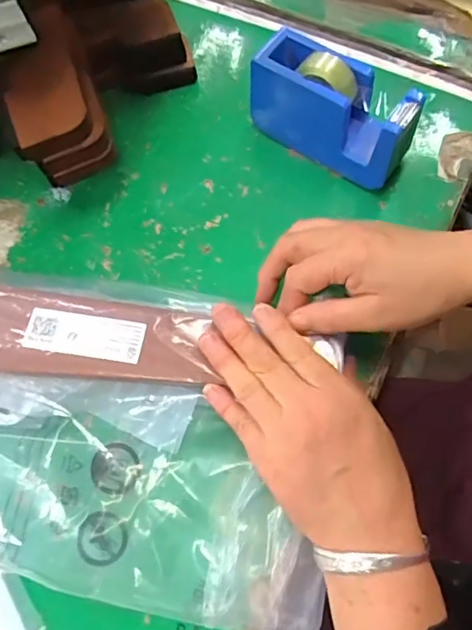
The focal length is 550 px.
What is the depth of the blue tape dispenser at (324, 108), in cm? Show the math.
Endpoints: (250, 64), (410, 143)
True size ≈ 14.2 cm
Size in the image = √((410 - 250)² + (143 - 64)²) = 178 px
Distance = focal length · true size / size in the image = 550 · 14.2 / 178 = 43.9 cm
